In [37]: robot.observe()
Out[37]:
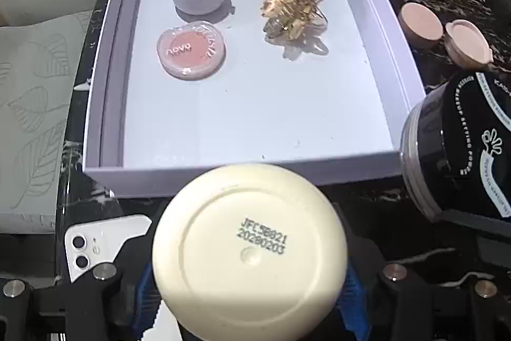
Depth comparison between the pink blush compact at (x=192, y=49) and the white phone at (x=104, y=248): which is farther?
pink blush compact

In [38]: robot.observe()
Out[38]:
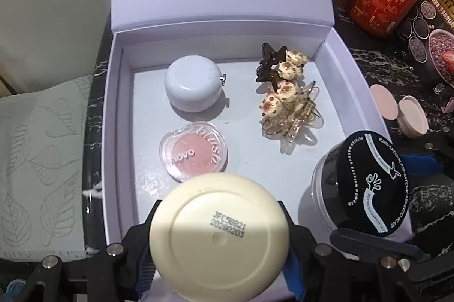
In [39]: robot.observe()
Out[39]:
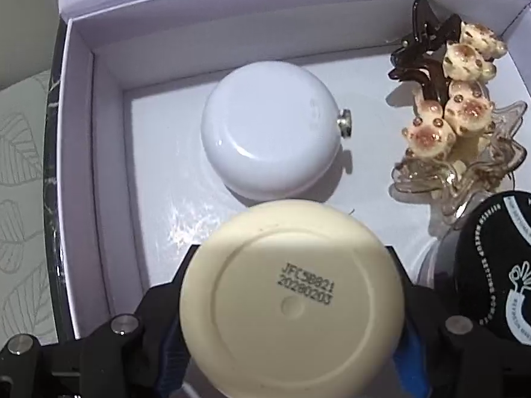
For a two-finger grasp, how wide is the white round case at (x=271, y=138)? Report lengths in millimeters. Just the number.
48

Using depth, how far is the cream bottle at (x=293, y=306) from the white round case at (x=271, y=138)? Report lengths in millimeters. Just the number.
58

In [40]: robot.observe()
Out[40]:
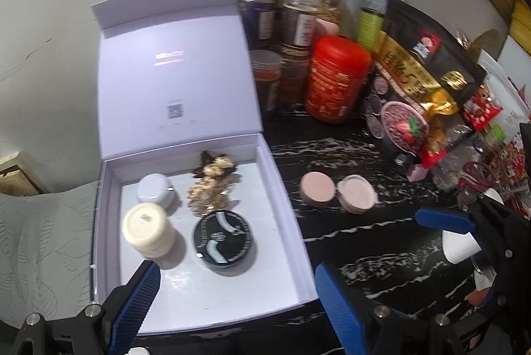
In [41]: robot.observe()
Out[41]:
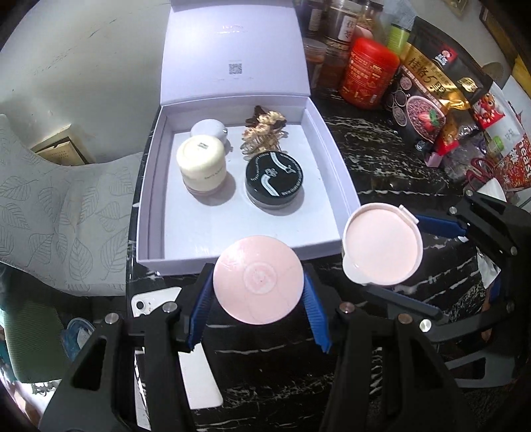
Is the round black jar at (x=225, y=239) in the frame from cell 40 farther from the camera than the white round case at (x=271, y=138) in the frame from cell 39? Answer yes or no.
yes

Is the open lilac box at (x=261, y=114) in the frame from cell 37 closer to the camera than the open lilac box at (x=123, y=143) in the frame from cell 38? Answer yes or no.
no

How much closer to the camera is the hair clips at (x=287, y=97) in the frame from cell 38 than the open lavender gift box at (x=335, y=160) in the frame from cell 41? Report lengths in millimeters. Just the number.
54

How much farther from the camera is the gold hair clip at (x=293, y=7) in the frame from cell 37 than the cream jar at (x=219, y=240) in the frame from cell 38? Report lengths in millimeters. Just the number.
171

